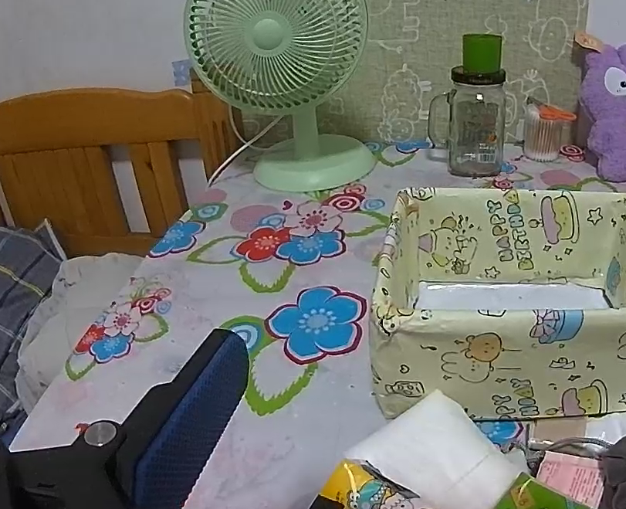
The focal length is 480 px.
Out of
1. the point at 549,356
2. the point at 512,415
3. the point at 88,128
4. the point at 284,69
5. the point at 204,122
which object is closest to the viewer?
the point at 549,356

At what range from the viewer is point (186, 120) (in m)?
0.766

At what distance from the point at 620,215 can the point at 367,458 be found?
0.272m

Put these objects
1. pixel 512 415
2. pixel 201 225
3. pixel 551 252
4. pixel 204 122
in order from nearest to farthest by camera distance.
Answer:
pixel 512 415 → pixel 551 252 → pixel 201 225 → pixel 204 122

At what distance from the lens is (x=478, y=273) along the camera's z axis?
0.382 meters

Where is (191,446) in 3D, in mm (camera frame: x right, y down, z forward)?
(-27, 39, 90)

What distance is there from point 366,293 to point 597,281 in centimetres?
20.4

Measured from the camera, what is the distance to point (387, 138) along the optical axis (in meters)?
0.747

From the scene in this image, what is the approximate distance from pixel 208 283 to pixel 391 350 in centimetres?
25.4

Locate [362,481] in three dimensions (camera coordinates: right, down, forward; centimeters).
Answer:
(1.9, 11.7, 22.6)

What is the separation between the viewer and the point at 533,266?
1.199 feet

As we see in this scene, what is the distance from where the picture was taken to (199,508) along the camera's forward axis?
26.4 centimetres

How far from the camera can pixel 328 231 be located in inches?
20.65

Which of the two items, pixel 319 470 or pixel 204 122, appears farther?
pixel 204 122

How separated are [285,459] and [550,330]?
182mm

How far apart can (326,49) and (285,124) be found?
0.922 ft

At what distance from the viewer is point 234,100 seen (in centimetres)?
55.4

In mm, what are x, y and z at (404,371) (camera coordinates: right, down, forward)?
(50, 68, 265)

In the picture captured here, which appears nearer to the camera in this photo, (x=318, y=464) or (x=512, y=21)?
(x=318, y=464)

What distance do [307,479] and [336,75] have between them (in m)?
0.425

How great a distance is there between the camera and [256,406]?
33.1 cm

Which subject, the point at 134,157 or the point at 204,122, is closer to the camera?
the point at 204,122

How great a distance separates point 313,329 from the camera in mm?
393
